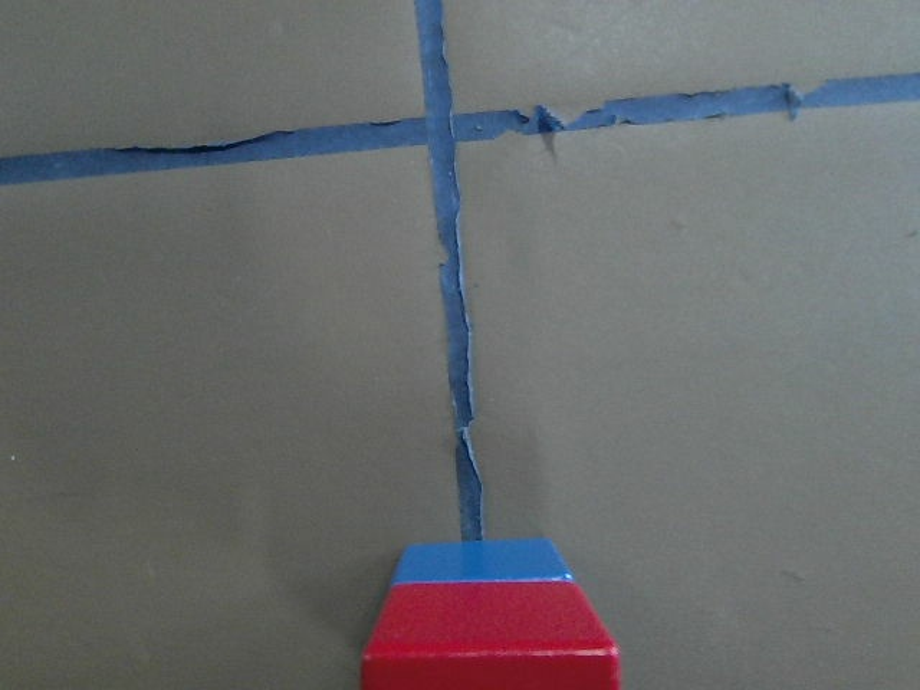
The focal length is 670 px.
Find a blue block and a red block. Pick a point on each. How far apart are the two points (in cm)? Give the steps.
Blue block: pixel (548, 564), depth ≈ 19.2 cm
Red block: pixel (454, 636), depth ≈ 14.1 cm
Difference in the image plane ≈ 2.6 cm
Depth difference = 19.2 - 14.1 = 5.1 cm
Distance = √(difference in the image plane² + depth difference²) = √(2.6² + 5.1²) = 5.7 cm
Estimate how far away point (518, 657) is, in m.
0.133
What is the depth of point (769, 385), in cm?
23.0
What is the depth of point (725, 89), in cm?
23.8
